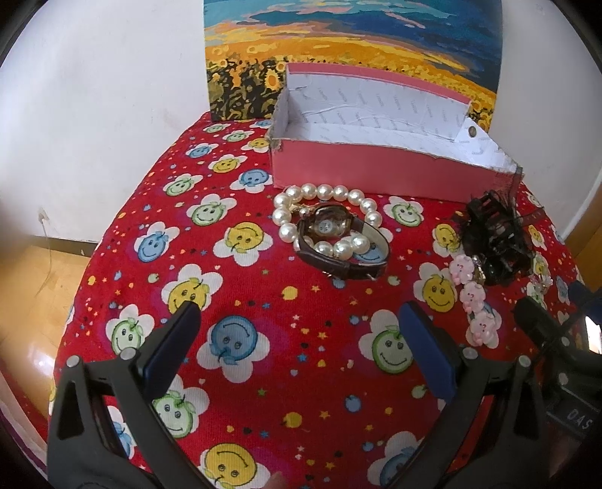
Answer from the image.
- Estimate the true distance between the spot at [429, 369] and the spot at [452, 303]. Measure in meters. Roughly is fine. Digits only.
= 0.08
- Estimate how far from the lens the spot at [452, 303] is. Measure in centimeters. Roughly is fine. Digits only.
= 12
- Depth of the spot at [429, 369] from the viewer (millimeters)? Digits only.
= 68
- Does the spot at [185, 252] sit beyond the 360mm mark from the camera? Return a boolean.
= False
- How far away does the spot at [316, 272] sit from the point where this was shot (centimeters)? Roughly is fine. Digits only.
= 14
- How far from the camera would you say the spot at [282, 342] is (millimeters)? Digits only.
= 115
